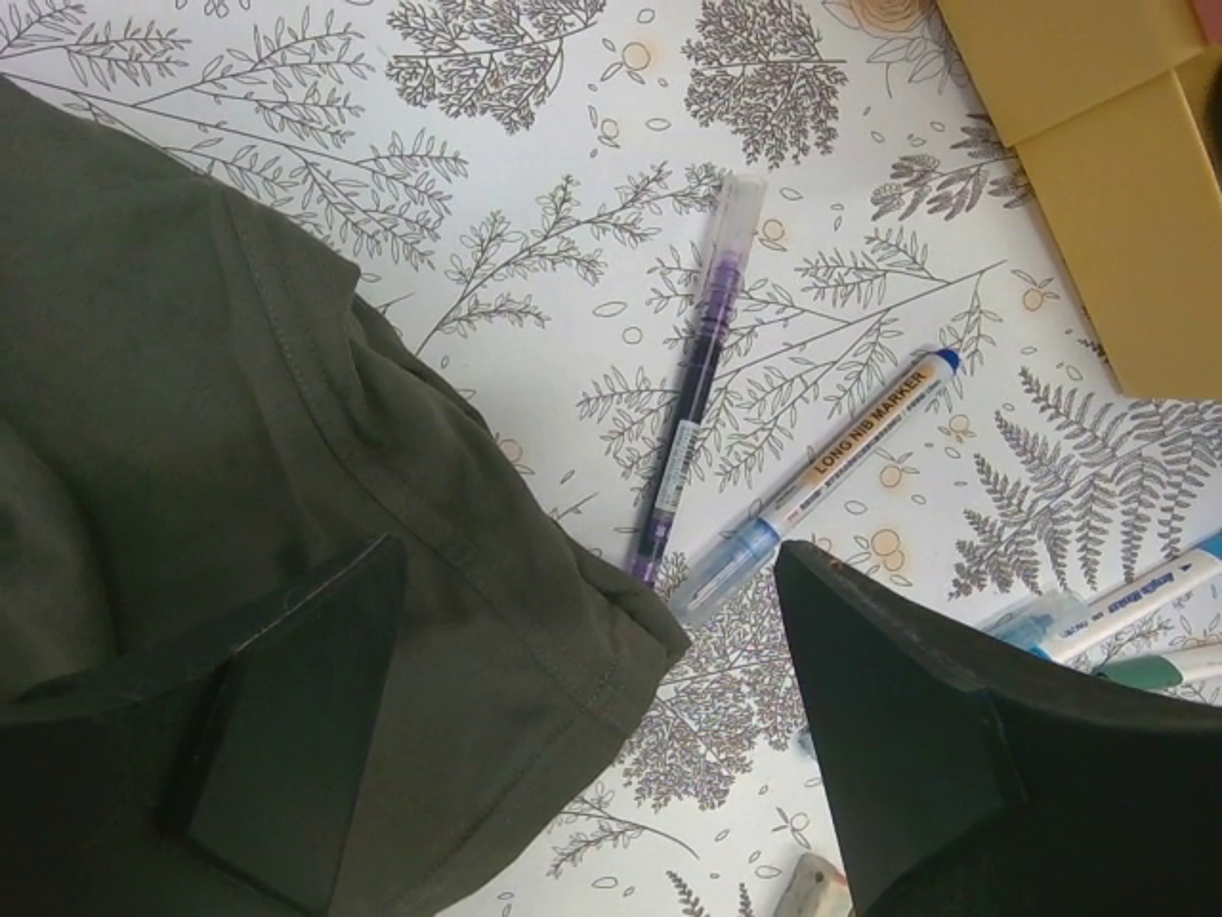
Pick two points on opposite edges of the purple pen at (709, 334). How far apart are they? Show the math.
True span ≈ 13.7 cm
Opposite edges: (650, 583), (747, 176)
Span in the image = √((747 − 650)² + (583 − 176)²) = 418 px
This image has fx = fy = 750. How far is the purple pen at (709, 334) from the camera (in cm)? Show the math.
Depth = focal length × true span ÷ span in the image = 750 × 13.7 ÷ 418 = 24.6 cm
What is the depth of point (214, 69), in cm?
21.7
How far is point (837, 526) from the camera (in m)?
0.266
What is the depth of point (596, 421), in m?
0.246
